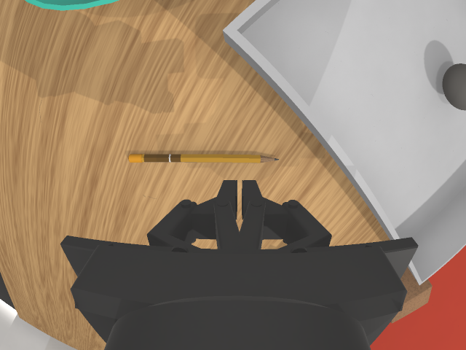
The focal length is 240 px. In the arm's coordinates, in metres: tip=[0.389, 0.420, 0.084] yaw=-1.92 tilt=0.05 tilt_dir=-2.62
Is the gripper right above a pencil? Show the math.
Pencil: at (199, 158)
Spot straight below the gripper: (236, 145)
Offset right in the image ≈ -0.029 m
Offset up in the image ≈ -0.007 m
Image right, in the arm's axes = (cos(yaw), sin(yaw)) = (cos(-1.92), sin(-1.92)) = (-0.342, -0.940)
Image up, in the arm's axes = (-sin(yaw), cos(yaw)) = (0.940, -0.342)
Move = offset right * image right + offset up * image up = -0.029 * (-0.342, -0.940) + (-0.007) * (0.940, -0.342) = (0.003, 0.030) m
Target = tip + move = (0.389, 0.420) + (0.003, 0.030) = (0.392, 0.450) m
Length of the move = sqrt(0.003^2 + 0.030^2) = 0.030 m
Lined up (within 0.02 m)? 0.030 >= 0.02, so no
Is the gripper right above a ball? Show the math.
Ball: at (456, 85)
Spot straight below the gripper: (236, 145)
Offset right in the image ≈ 0.183 m
Offset up in the image ≈ 0.069 m
Image right, in the arm's axes = (cos(yaw), sin(yaw)) = (cos(-1.92), sin(-1.92)) = (-0.342, -0.940)
Image up, in the arm's axes = (-sin(yaw), cos(yaw)) = (0.940, -0.342)
Move = offset right * image right + offset up * image up = 0.183 * (-0.342, -0.940) + 0.069 * (0.940, -0.342) = (0.002, -0.196) m
Target = tip + move = (0.389, 0.420) + (0.002, -0.196) = (0.391, 0.224) m
Length of the move = sqrt(0.002^2 + (-0.196)^2) = 0.196 m
Lined up (within 0.02 m)? 0.196 >= 0.02, so no
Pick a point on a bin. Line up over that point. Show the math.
Bin: at (375, 103)
Spot straight below the gripper: (236, 145)
Offset right in the image ≈ 0.115 m
Offset up in the image ≈ 0.039 m
Image right, in the arm's axes = (cos(yaw), sin(yaw)) = (cos(-1.92), sin(-1.92)) = (-0.342, -0.940)
Image up, in the arm's axes = (-sin(yaw), cos(yaw)) = (0.940, -0.342)
Move = offset right * image right + offset up * image up = 0.115 * (-0.342, -0.940) + 0.039 * (0.940, -0.342) = (-0.003, -0.121) m
Target = tip + move = (0.389, 0.420) + (-0.003, -0.121) = (0.386, 0.299) m
Length of the move = sqrt((-0.003)^2 + (-0.121)^2) = 0.121 m
Lined up before the move (within 0.02 m)? 0.121 >= 0.02, so no
